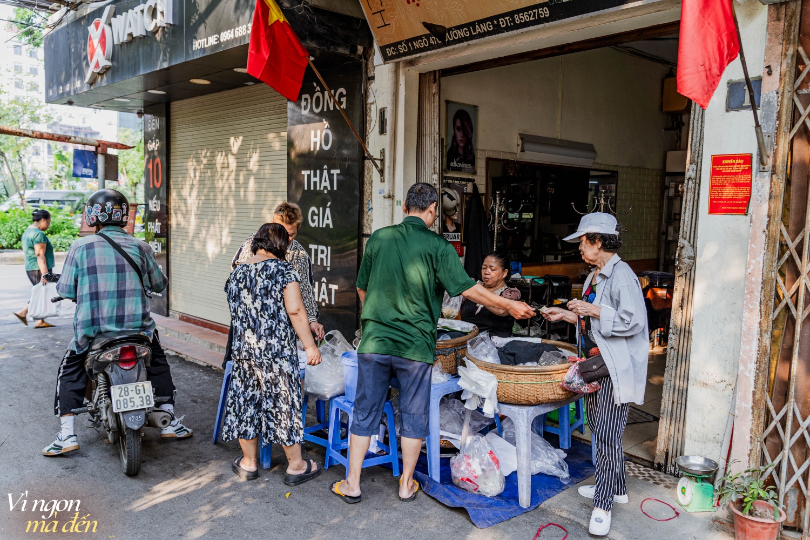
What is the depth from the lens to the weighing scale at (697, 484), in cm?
372.7
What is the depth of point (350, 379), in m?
4.191
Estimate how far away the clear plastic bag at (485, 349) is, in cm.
418.4
